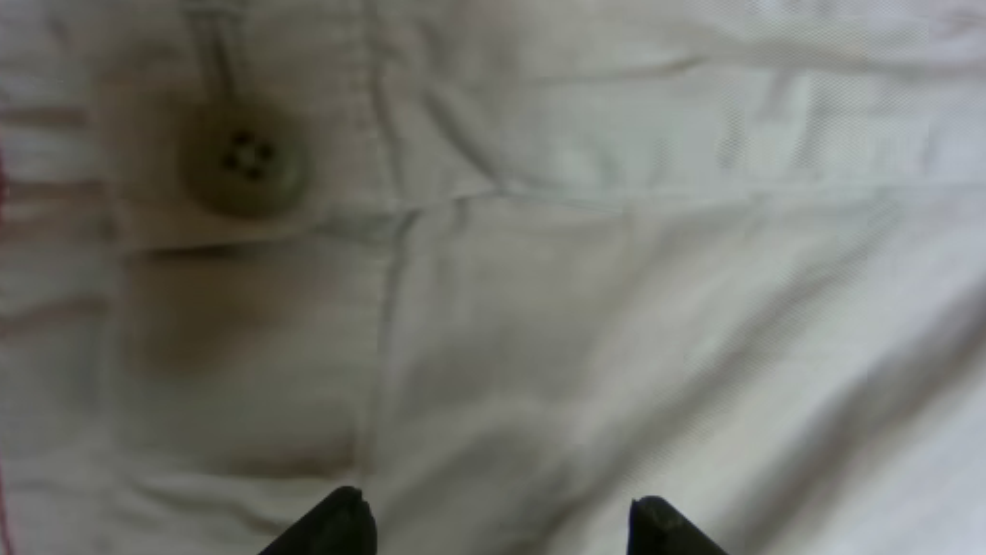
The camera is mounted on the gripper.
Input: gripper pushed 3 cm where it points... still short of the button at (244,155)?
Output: Yes
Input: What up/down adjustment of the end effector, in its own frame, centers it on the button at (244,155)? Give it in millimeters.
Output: Up 47 mm
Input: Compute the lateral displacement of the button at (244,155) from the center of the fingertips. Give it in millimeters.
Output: Left 45 mm
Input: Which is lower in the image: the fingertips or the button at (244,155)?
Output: The fingertips
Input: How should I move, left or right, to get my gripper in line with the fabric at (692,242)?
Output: Right
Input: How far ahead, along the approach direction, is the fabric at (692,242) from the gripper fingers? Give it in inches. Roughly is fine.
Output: 2 in
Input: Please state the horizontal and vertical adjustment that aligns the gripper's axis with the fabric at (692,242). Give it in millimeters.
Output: Right 42 mm / up 24 mm
